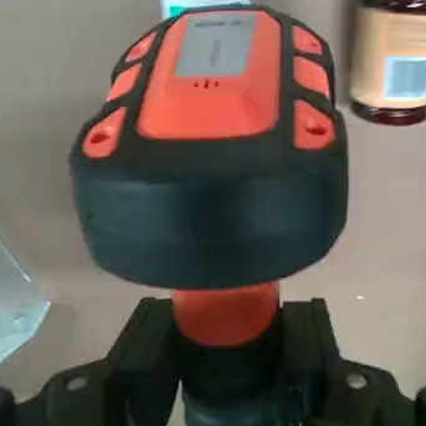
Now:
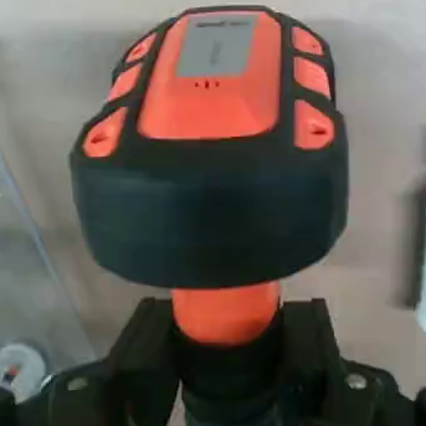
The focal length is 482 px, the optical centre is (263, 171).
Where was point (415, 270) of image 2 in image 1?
hidden
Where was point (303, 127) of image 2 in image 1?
moved
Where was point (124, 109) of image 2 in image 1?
on the gripper
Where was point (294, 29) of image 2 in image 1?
on the gripper
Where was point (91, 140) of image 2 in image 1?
on the gripper
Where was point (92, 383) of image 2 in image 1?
on the gripper
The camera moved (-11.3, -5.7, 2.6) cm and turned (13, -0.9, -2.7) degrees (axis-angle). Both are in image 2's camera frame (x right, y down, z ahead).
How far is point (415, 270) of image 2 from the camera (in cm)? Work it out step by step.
Match in image 1: hidden, so can't triangulate
Depth by eye ≈ 25.7 cm
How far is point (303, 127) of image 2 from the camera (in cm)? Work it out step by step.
Match in image 1: it moved, so can't triangulate
Depth by eye ≈ 9.2 cm
